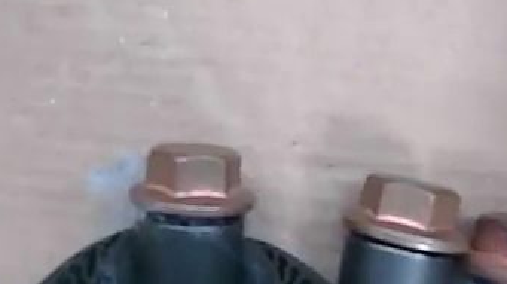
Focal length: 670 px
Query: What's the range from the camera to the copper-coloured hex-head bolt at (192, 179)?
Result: 10.9 cm
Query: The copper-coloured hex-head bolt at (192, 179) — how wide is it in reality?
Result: 1.6 cm
